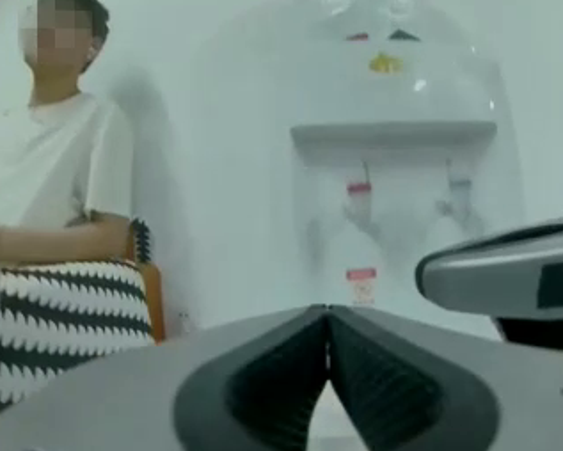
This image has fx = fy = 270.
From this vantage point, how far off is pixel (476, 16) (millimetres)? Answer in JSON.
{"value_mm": 330}
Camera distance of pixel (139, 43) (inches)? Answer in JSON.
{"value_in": 18.1}
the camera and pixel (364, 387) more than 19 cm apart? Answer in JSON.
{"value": false}
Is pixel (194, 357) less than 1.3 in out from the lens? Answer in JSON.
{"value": false}
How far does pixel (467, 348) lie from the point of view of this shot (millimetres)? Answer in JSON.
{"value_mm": 67}
